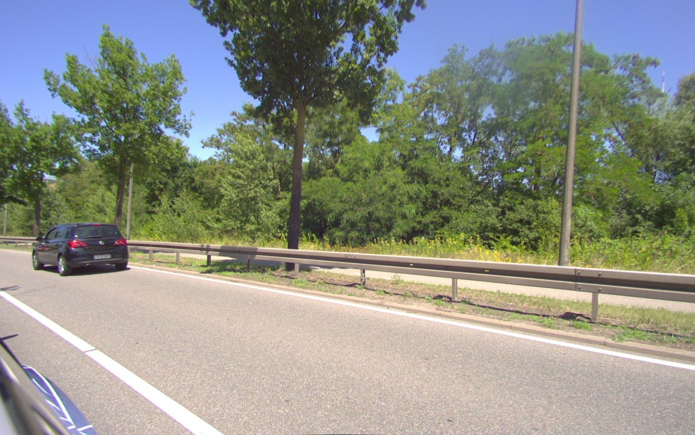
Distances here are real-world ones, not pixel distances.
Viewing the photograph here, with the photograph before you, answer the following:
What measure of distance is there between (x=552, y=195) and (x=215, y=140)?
22634mm

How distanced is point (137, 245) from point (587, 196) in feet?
74.1

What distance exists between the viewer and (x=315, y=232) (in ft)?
85.6

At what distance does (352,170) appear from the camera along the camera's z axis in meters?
20.8

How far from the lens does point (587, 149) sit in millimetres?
16570

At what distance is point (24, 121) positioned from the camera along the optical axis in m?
23.4

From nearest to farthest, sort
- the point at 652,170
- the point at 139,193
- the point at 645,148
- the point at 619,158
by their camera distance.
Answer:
1. the point at 619,158
2. the point at 652,170
3. the point at 645,148
4. the point at 139,193

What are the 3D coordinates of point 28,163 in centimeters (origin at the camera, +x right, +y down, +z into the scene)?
(-2054, -337, 2367)

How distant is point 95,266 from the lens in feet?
31.3

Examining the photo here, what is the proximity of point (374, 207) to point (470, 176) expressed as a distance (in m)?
6.16

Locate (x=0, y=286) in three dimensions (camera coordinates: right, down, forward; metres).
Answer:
(-8.33, 1.66, 8.79)

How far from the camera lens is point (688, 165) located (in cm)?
1776

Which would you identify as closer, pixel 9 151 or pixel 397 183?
pixel 397 183

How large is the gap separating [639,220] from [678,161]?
328cm

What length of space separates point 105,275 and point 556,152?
1790cm

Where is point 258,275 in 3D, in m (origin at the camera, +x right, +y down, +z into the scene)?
(-2.01, 1.39, 8.71)

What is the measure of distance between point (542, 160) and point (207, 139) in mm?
22960

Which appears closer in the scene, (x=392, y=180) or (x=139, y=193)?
(x=392, y=180)

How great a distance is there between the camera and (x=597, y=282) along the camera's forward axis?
4.56 m

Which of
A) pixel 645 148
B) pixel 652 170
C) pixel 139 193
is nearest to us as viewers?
pixel 652 170

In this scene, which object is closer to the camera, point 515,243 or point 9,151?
point 515,243

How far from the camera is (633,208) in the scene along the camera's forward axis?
66.7 feet

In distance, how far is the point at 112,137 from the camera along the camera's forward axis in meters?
16.6
